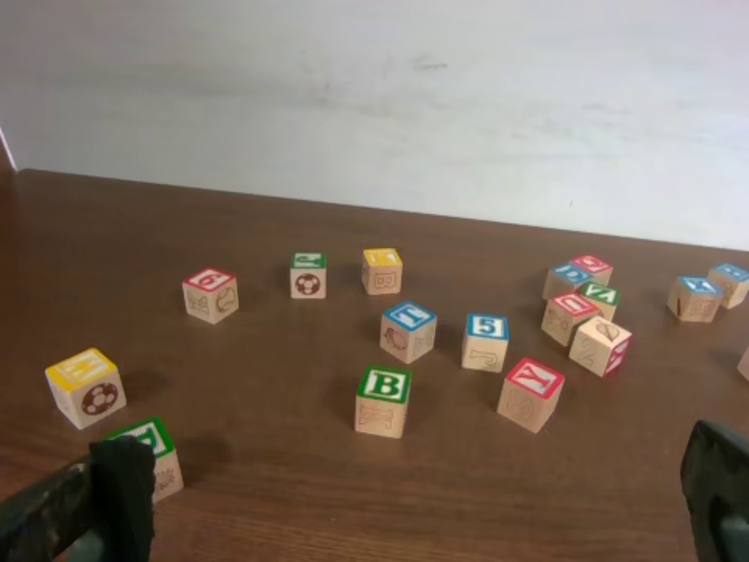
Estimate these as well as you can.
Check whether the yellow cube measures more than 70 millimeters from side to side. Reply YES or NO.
NO

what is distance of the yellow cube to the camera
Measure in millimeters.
297 millimeters

